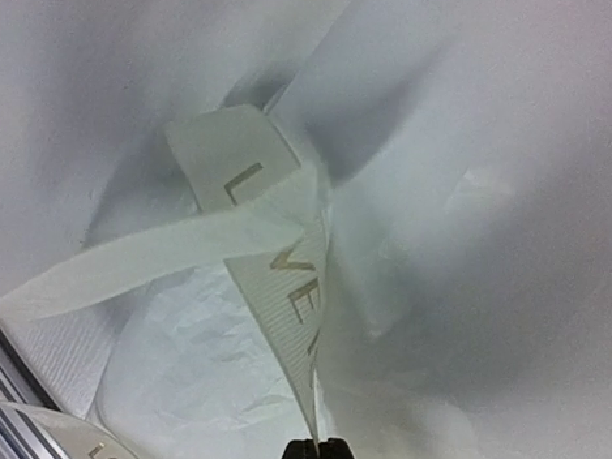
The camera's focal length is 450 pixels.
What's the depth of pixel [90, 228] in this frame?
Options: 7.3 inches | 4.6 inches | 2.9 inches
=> 7.3 inches
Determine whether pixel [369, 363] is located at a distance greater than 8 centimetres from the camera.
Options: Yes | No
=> Yes
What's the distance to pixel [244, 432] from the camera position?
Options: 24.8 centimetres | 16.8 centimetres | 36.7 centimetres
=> 16.8 centimetres
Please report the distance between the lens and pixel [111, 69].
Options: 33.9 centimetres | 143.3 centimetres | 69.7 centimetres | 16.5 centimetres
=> 16.5 centimetres
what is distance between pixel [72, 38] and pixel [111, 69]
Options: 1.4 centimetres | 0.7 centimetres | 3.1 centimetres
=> 3.1 centimetres
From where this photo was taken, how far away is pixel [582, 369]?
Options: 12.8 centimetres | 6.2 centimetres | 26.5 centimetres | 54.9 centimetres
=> 12.8 centimetres
